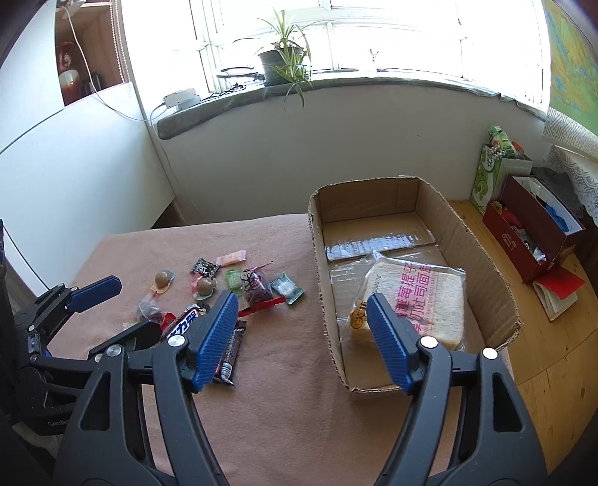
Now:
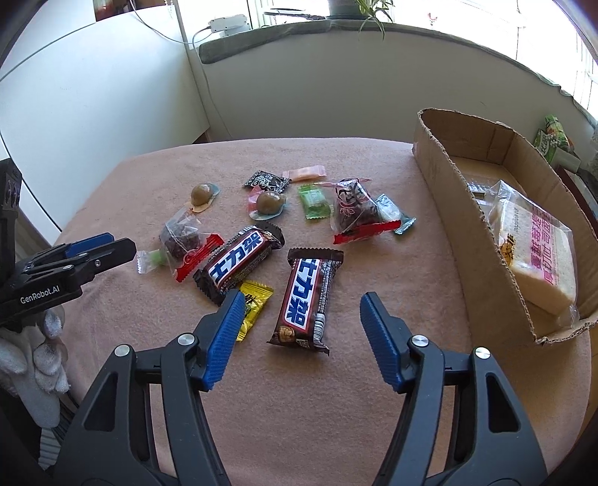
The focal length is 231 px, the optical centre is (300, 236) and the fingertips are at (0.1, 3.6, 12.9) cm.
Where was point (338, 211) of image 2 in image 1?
[244, 293]
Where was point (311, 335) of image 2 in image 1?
[220, 375]
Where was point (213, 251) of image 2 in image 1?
[169, 324]
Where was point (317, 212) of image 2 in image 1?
[235, 291]
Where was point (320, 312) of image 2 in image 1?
[225, 362]
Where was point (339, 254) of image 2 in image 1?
[244, 323]
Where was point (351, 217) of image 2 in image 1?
[249, 298]
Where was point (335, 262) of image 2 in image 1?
[239, 329]
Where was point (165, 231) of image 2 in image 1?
[138, 310]
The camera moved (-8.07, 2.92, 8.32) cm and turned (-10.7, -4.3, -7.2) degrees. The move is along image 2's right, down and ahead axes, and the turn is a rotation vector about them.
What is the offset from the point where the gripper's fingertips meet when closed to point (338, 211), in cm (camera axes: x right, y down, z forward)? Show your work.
In image 1: (244, 293)
Lens distortion: small
Without the rotation = (244, 293) rotated by (10.7, 4.3, 7.2) degrees = (259, 242)
Parallax in x = 259 - 338 = -79 px
Pixels from centre = 259 - 300 = -41 px
Depth = (focal length * move right - pixels from centre * move ahead) / parallax = (231 * (-8.07) - (-41) * 8.32) / (-79) = (-1864.17 - (-341.12)) / (-79) = -1523.05 / (-79) = 19.3 cm
Right of the camera = (x - centre x) * depth / focal length = (338 - 300) * 19.3 / 231 = 3.2 cm
Down from the camera = (y - centre y) * depth / focal length = (211 - 236) * 19.3 / 231 = -2.1 cm
From the fingertips = (right, down, depth) - fingertips = (3.2, -2.1, 19.3) - (0.1, 3.6, 12.9) = (3.1, -5.7, 6.4) cm
Is that point where the fingertips would close? no
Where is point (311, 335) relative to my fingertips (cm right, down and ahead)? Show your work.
In image 1: (220, 375)
Lens distortion: too large to triangulate
Depth ~ 12.1 cm
Right of the camera ~ 0.6 cm
Down from the camera ~ 5.6 cm
From the fingertips = (right, down, depth) - fingertips = (0.6, 5.6, 12.1) - (0.1, 3.6, 12.9) = (0.5, 2.0, -0.8) cm
Is that point where the fingertips would close? maybe
